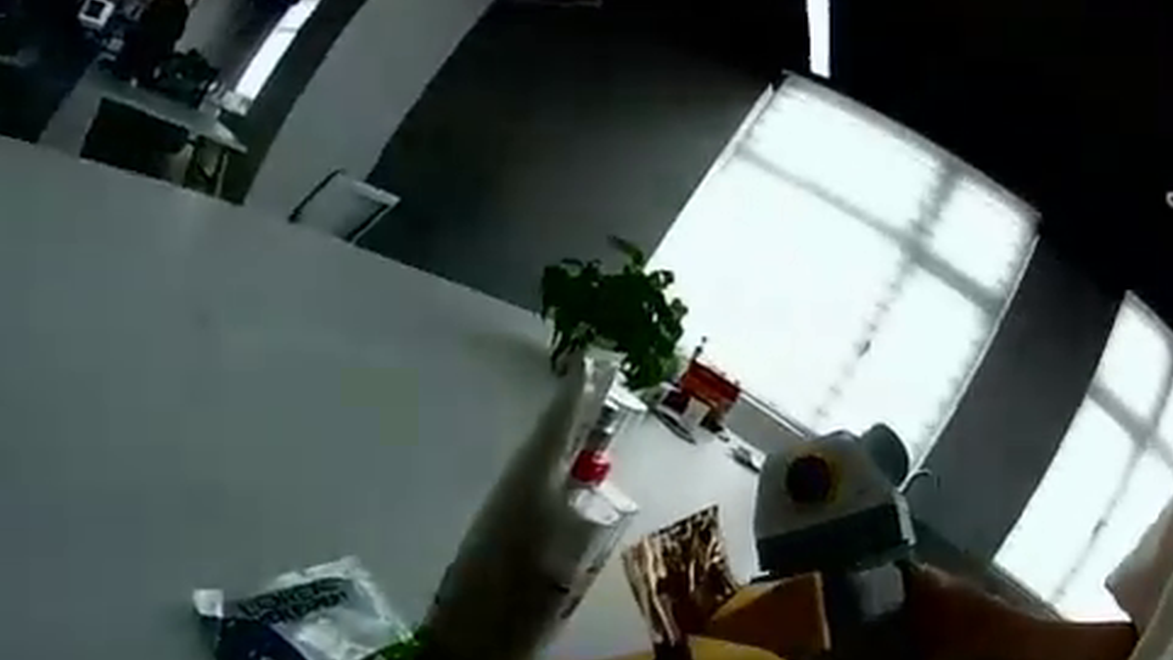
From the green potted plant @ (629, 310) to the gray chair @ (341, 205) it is 0.800 meters.
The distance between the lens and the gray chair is 1.044 meters.
